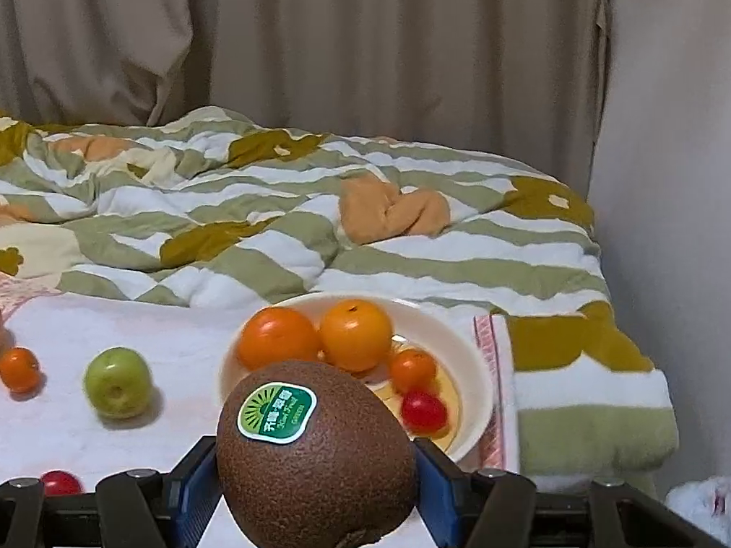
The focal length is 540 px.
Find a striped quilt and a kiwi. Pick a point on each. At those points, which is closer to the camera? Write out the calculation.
Striped quilt: at (86, 209), depth ≈ 106.2 cm
Kiwi: at (326, 493), depth ≈ 11.2 cm
Depths: 11.2 < 106.2
Answer: kiwi
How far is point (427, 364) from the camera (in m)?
0.389
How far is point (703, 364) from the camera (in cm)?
71.4
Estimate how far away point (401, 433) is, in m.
0.127
